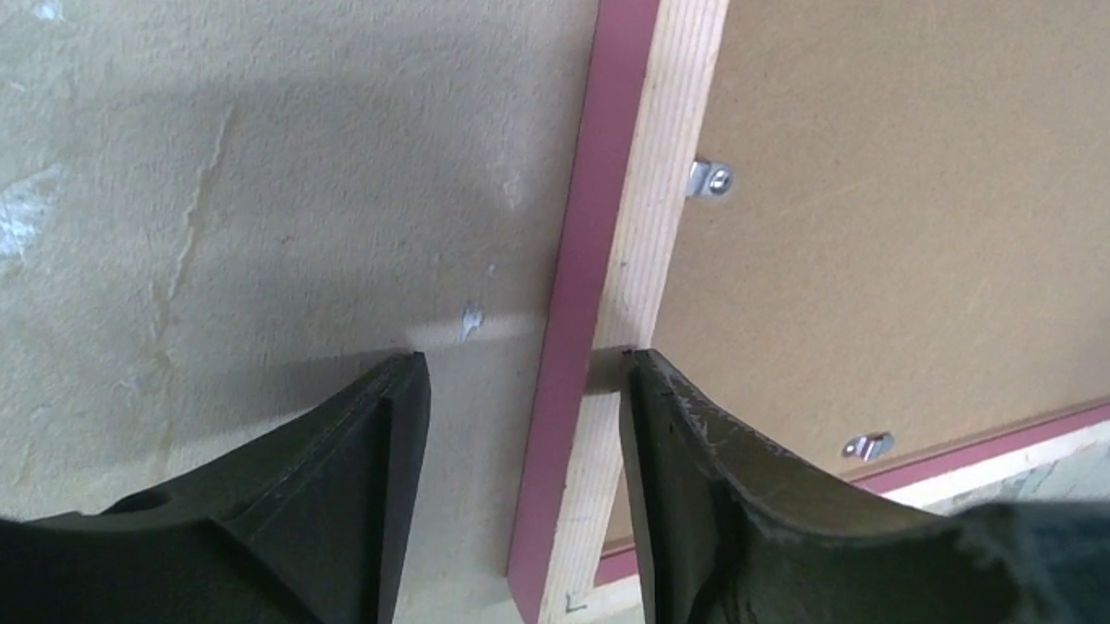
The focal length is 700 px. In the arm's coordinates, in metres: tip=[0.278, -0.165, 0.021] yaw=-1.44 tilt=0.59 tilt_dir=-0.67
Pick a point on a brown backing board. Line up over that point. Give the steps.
Brown backing board: pixel (939, 271)
Where the gripper would land: (503, 335)
Error right in the image ≈ 0.142 m
Error up in the image ≈ -0.012 m, after correcting for the viewing angle (in raw pixels, the point is above the landing spot)
Image right, in the arm's axes = (cos(yaw), sin(yaw)) = (cos(-1.44), sin(-1.44)) = (0.130, -0.991)
Image up, in the arm's axes = (-sin(yaw), cos(yaw)) = (0.991, 0.130)
Move = error right × image right + error up × image up = 0.142 × (0.130, -0.991) + (-0.012) × (0.991, 0.130) = (0.007, -0.142) m
New position = tip + move = (0.278, -0.165) + (0.007, -0.142) = (0.285, -0.307) m
Distance to move = √(0.007² + (-0.142)²) = 0.142 m
Lined up before moving (within 0.02 m)? 0.142 ≥ 0.02, so no
